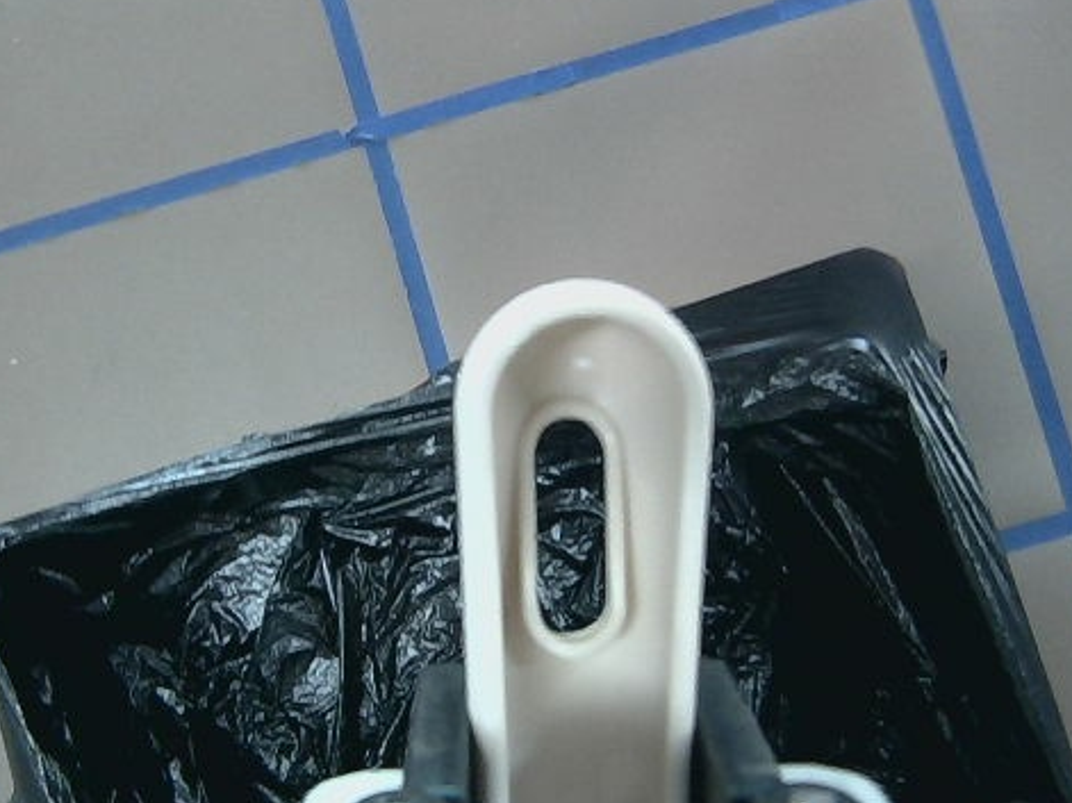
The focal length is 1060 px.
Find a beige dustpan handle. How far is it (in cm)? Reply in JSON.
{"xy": [581, 717], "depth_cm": 15.4}
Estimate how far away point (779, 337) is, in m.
0.34
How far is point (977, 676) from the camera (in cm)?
36.0
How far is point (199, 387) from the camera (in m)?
0.45
